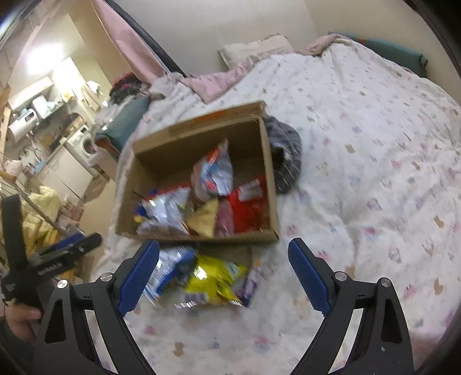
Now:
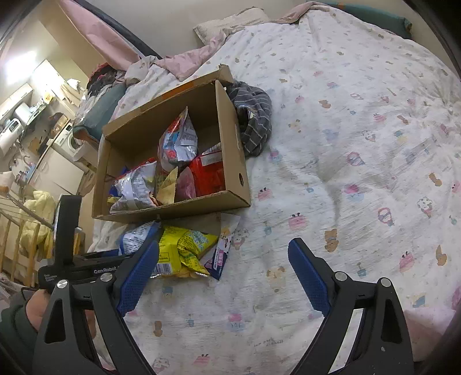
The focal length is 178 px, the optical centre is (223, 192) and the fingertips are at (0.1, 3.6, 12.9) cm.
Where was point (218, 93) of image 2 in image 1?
[263, 133]
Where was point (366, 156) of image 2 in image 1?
[383, 202]
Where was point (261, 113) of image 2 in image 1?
[295, 154]
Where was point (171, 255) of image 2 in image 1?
[209, 285]
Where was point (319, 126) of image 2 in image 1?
[345, 170]
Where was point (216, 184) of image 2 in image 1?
[250, 219]
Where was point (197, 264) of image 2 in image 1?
[230, 294]
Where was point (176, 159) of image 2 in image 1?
[215, 191]
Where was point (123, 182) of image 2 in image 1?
[156, 204]
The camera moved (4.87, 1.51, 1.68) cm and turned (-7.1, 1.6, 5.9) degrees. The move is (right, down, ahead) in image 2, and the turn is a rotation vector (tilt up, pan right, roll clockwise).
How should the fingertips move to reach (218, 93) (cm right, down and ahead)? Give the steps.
In image 1: (263, 133)
Lens distortion: too large to triangulate
Depth by eye ≈ 22.1 cm
Right of the camera ≈ -0.7 cm
Down from the camera ≈ -13.7 cm
From the fingertips = (right, down, depth) − fingertips = (-0.7, -13.7, 22.1) − (0.1, 3.6, 12.9) = (-0.8, -17.3, 9.2) cm
Between the fingers? no
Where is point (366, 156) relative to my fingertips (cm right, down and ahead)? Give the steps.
In image 1: (383, 202)
Lens distortion: too large to triangulate
Depth by eye ≈ 18.9 cm
Right of the camera ≈ 20.4 cm
Down from the camera ≈ -5.1 cm
From the fingertips = (right, down, depth) − fingertips = (20.4, -5.1, 18.9) − (0.1, 3.6, 12.9) = (20.3, -8.7, 6.0) cm
Between the fingers? no
